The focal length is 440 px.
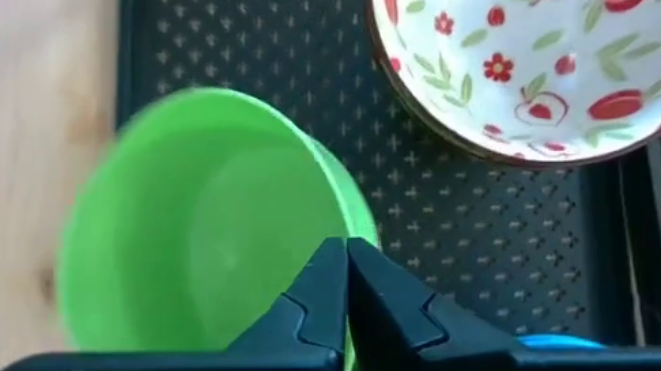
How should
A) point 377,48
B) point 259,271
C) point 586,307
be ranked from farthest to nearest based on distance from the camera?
1. point 586,307
2. point 259,271
3. point 377,48

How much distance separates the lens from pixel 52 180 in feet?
0.691

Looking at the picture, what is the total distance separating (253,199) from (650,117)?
143 mm

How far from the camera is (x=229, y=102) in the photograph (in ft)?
0.489

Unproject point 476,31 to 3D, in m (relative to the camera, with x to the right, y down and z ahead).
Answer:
(0.063, -0.067, 0.195)

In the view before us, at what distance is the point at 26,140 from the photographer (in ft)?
0.697

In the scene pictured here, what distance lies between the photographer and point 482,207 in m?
0.211

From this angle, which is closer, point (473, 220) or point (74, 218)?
point (74, 218)

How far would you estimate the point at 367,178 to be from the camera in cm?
21.2

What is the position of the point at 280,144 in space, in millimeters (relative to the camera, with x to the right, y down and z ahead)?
(-19, -15, 168)

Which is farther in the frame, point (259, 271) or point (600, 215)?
point (600, 215)

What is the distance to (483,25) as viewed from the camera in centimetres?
19.5

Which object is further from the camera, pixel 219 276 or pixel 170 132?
pixel 219 276

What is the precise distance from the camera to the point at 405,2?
0.579 feet

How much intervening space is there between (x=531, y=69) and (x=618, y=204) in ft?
0.251

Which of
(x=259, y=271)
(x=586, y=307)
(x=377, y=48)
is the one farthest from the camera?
(x=586, y=307)

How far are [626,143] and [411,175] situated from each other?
0.288 ft

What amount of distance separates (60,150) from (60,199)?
0.95 inches

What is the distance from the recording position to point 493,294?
0.207 meters

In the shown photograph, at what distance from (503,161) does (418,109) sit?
3.3 cm

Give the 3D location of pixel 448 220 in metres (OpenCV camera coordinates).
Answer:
(0.055, 0.016, 0.210)

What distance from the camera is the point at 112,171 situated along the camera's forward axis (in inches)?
6.39

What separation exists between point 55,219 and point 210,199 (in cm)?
8.8
